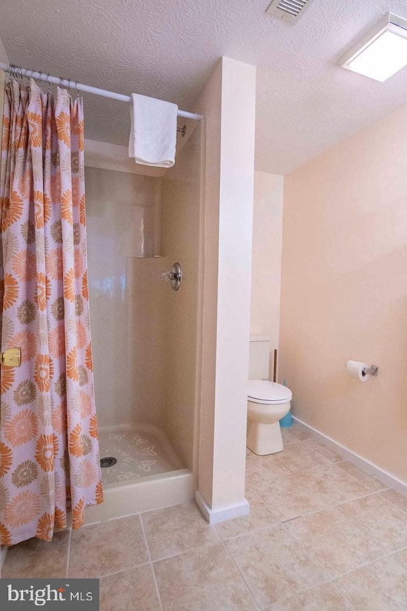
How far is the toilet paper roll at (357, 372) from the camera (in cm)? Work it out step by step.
Edges: (347, 361), (369, 376)
Real size: about 17.7 cm
Size in the image = sqrt((369 - 347)^2 + (376 - 361)^2) = 27 px
Focal length: about 310 px
Distance = focal length * real size / size in the image = 310 * 17.7 / 27 = 203.2 cm
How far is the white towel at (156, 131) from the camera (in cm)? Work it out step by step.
Edges: (154, 98), (150, 166)
Real size: about 34.4 cm
Size in the image = sqrt((154 - 150)^2 + (166 - 98)^2) = 68 px
Distance = focal length * real size / size in the image = 310 * 34.4 / 68 = 156.8 cm
